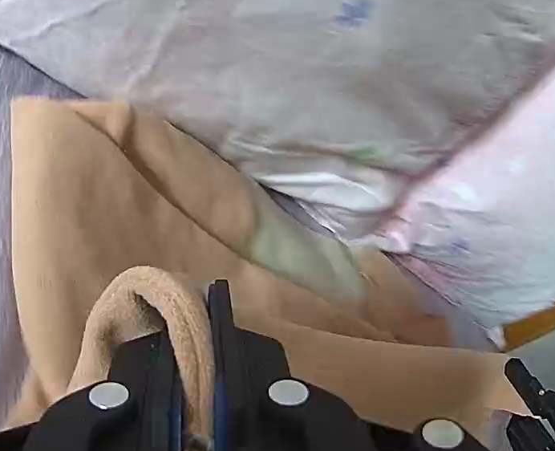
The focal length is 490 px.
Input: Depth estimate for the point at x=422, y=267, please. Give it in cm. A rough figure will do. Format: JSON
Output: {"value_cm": 49}
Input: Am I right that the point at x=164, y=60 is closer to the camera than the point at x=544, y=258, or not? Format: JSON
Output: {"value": true}
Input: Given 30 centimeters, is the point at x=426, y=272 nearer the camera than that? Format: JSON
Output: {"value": false}
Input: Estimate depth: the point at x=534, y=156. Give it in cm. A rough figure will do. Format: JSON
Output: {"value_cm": 41}
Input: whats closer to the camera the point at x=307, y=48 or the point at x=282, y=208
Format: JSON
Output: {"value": "point at x=307, y=48"}
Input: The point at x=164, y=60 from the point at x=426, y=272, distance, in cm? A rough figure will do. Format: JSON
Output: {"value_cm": 36}
